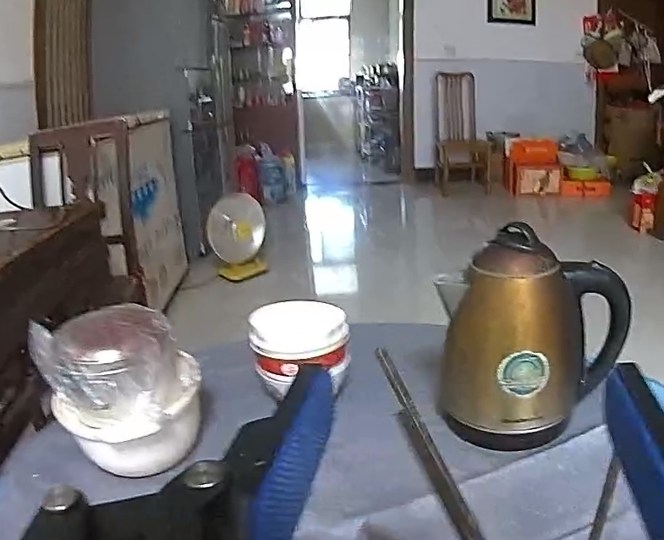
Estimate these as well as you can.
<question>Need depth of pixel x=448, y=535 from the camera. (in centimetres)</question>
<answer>42.2 cm</answer>
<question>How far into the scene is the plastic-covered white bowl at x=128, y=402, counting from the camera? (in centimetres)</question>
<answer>49.0 cm</answer>
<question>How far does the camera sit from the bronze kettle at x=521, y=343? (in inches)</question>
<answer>19.0 in</answer>
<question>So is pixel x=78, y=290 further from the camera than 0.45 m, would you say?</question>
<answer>yes</answer>
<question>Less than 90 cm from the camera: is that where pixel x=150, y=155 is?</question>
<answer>no</answer>
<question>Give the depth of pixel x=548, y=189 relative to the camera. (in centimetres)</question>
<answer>403.3 cm</answer>
